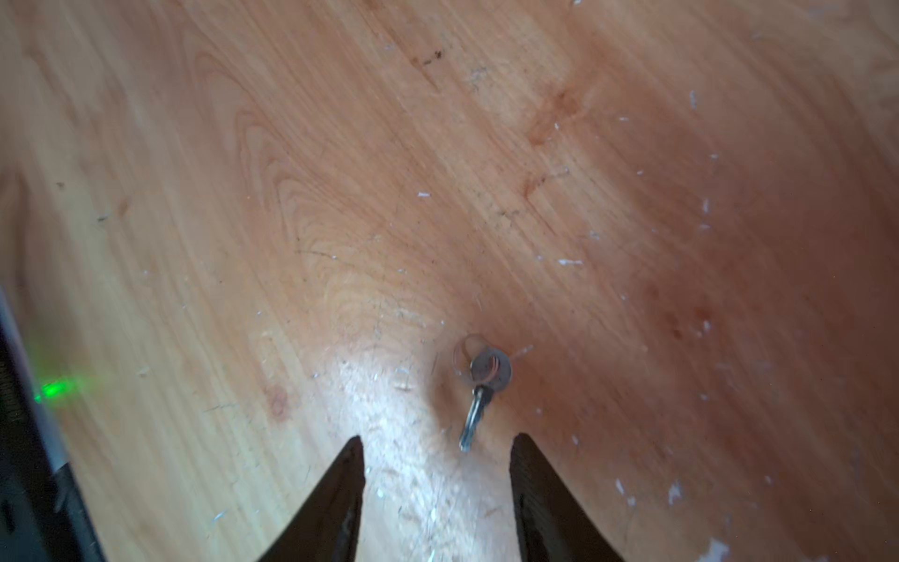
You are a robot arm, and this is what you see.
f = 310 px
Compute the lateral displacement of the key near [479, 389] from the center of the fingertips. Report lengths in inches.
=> right 0.7
